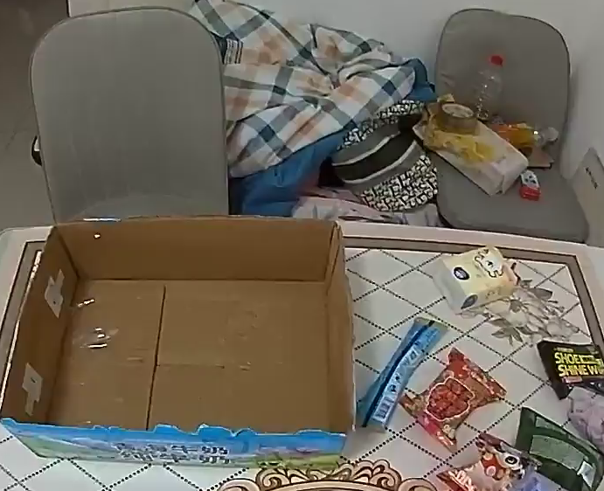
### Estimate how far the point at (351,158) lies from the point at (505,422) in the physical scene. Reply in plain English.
Close to 0.750 m.

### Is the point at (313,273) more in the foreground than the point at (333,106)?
Yes

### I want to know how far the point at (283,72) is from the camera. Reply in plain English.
About 1.170 m from the camera.

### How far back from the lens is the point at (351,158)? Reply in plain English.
Approximately 1.187 m.

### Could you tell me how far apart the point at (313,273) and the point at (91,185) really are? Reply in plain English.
0.616 m or so.

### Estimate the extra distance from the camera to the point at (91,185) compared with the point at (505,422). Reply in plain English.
Approximately 0.477 m.

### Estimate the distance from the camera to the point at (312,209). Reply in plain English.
The depth is 1.205 m.

